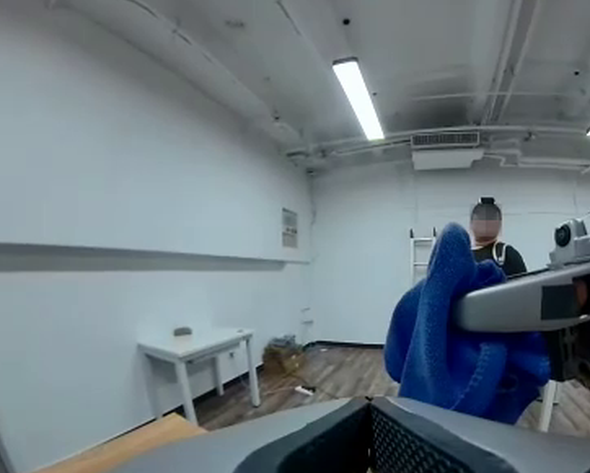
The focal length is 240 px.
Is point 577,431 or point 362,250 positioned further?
point 362,250

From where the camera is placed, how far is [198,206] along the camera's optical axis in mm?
2564

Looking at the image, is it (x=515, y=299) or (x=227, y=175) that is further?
(x=227, y=175)

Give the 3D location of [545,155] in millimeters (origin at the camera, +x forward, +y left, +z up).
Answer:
(2524, -3635, 1460)

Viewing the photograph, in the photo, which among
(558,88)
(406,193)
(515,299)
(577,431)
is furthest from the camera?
(406,193)

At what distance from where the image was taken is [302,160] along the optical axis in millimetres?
4176

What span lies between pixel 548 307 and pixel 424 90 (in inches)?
137.23

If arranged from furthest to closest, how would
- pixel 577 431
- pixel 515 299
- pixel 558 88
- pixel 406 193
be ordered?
pixel 406 193, pixel 558 88, pixel 577 431, pixel 515 299

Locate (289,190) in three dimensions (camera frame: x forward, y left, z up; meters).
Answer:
(3.994, 0.100, 0.730)

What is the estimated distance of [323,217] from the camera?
14.502ft

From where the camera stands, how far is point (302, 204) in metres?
4.318

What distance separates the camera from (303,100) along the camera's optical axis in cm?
306.0

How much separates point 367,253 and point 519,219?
2.530m

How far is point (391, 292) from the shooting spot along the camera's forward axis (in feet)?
11.914

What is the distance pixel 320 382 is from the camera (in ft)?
8.550

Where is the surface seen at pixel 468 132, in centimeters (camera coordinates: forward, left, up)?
(265.6, -215.0, 146.8)

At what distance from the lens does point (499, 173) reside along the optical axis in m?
3.046

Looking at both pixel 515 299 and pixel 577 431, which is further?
pixel 577 431

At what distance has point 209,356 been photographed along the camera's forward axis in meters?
1.893

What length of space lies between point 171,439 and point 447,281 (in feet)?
3.158

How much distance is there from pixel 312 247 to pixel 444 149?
8.764 ft

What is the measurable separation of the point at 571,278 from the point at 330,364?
11.629 feet

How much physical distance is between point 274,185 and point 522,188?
383.2cm
